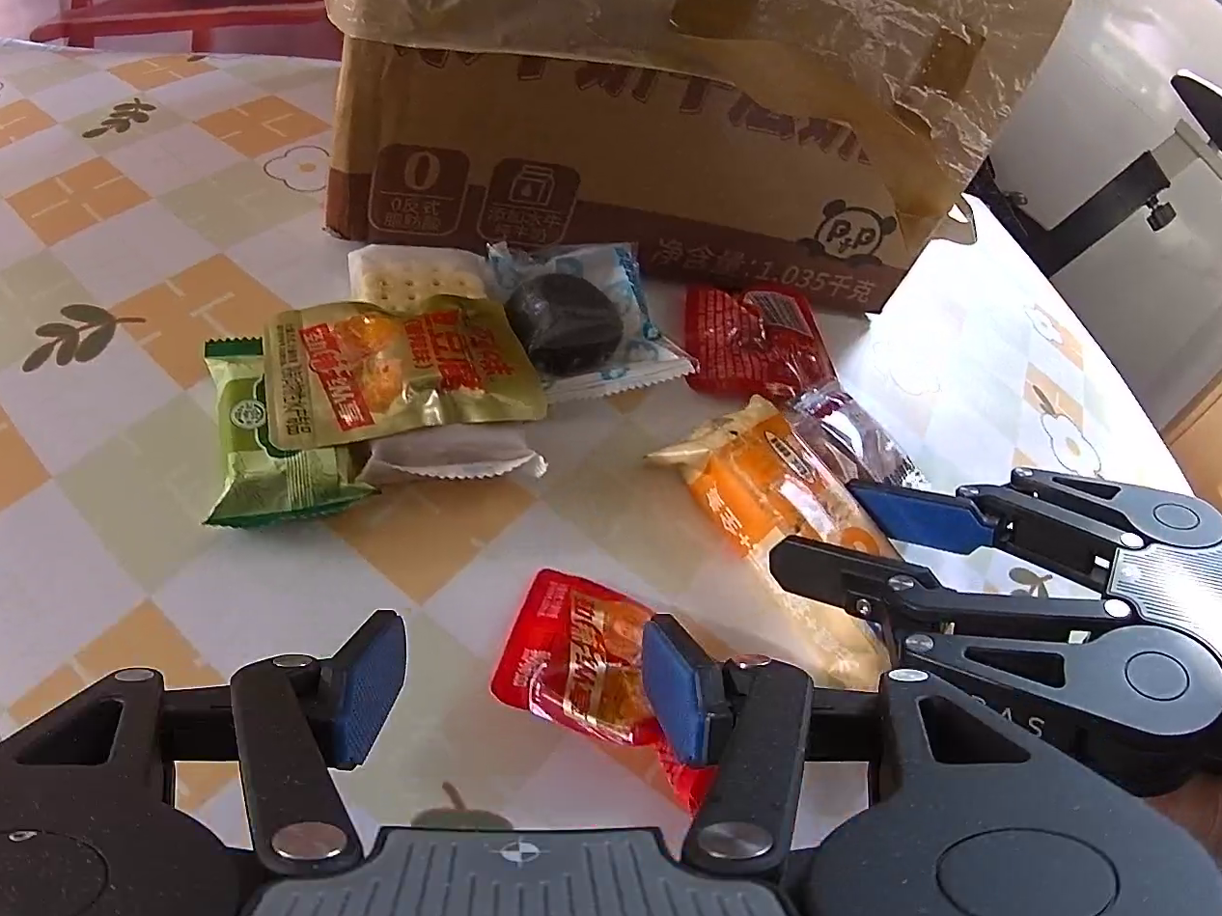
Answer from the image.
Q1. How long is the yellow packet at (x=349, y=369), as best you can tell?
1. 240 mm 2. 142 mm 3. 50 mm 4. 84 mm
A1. 4

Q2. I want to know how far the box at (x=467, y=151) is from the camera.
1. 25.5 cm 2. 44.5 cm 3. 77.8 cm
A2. 1

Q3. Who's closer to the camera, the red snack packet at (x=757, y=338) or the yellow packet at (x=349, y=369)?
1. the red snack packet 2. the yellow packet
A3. 2

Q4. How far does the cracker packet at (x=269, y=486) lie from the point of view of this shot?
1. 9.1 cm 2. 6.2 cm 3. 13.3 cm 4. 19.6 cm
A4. 4

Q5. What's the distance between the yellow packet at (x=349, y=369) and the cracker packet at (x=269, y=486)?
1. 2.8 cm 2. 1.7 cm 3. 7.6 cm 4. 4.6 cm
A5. 4

